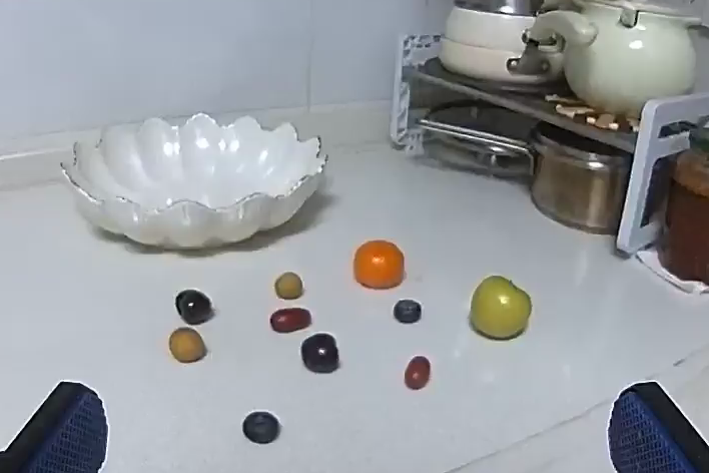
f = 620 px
Q1. Which direction, right or left, gets the green apple over to the white scalloped bowl at x=192, y=180?
A1. left

Q2. To get the blueberry over to the white scalloped bowl at x=192, y=180, would it have to move closer to the camera or farther from the camera?
A2. farther

Q3. Imagine someone sliding the blueberry over to the green apple. Right or left, in the image?
A3. right

